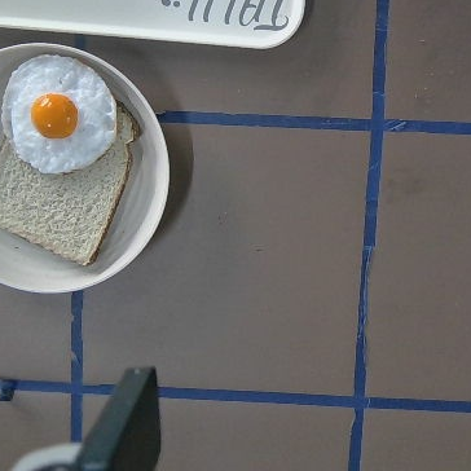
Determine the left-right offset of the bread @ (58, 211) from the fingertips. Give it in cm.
left 20.4 cm

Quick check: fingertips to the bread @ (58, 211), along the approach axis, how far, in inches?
12.8 in

